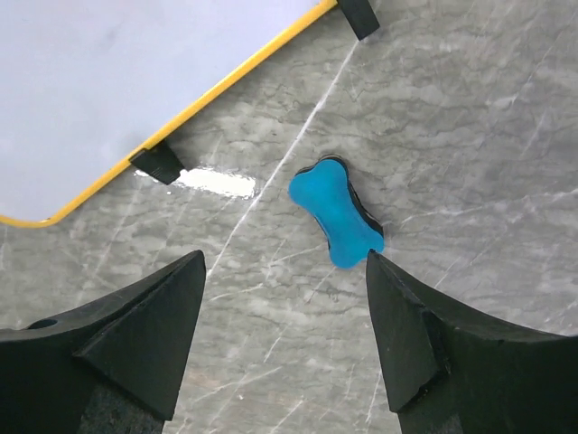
[request] Estimate the camera's range to point (481,170). Answer in m.
[reply] From the viewpoint of this photo, point (481,170) is 0.23 m away.
[request] What depth would a depth sensor at the camera report for the eraser at (336,212) (m)?
[reply] The camera sees the eraser at (336,212) at a depth of 0.22 m.
[request] does point (362,141) sit further than 0.1 m away from the lens
[reply] Yes
[request] Which has more distance from the camera: point (324,353) or point (543,243)?
[reply] Of the two, point (543,243) and point (324,353), the farther is point (324,353).
[request] Determine whether point (329,137) is positioned at a distance of less than 0.1 m from the camera.
[reply] No
[request] Looking at this photo, is point (327,42) or point (275,247) farther from where the picture was taken?
[reply] Of point (327,42) and point (275,247), the one farther from the camera is point (275,247).
